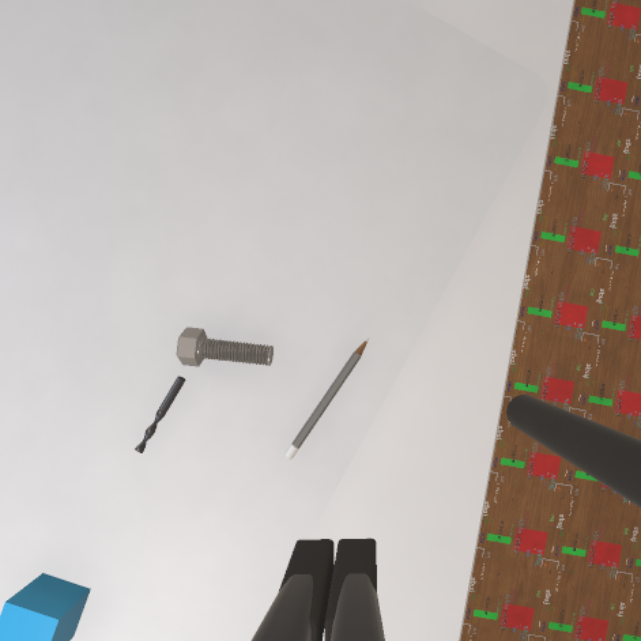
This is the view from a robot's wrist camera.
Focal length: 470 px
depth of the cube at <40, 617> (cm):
32
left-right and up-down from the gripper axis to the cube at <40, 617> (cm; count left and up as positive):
[22, -15]
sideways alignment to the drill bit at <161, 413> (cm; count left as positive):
15
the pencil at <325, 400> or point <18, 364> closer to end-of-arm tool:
pencil at <325, 400>
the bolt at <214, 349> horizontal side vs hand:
left
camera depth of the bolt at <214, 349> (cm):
35
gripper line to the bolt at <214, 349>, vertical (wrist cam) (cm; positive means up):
4
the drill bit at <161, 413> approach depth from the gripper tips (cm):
25
